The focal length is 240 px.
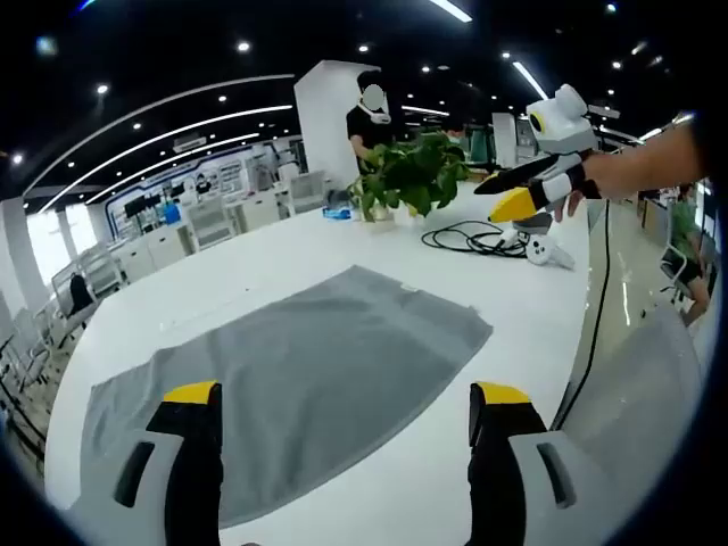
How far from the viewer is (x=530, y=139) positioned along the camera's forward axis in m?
4.124

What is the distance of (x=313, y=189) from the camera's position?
2762 millimetres

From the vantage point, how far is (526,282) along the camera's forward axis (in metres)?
0.400

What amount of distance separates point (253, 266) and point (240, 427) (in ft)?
1.662

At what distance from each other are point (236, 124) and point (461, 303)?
6438 mm

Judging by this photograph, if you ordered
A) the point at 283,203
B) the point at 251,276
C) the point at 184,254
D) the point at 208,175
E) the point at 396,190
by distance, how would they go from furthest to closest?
1. the point at 208,175
2. the point at 283,203
3. the point at 184,254
4. the point at 396,190
5. the point at 251,276

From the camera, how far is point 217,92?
296.2 centimetres

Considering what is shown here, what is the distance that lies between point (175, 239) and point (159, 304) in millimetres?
2247

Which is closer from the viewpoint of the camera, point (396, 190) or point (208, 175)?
point (396, 190)

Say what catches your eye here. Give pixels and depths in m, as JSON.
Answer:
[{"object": "grey rectangular cloth towel", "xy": [284, 393], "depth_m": 0.272}]

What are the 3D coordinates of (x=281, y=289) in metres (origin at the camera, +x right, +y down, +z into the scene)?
(-0.166, 0.025, 0.512)

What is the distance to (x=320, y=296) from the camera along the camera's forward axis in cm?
47.0

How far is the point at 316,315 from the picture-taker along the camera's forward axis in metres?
0.415

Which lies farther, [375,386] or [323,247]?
[323,247]

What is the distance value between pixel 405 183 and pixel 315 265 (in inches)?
13.57

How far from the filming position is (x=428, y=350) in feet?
1.006

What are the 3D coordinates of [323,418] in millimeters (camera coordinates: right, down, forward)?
(-38, 156, 237)

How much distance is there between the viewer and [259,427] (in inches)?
8.89
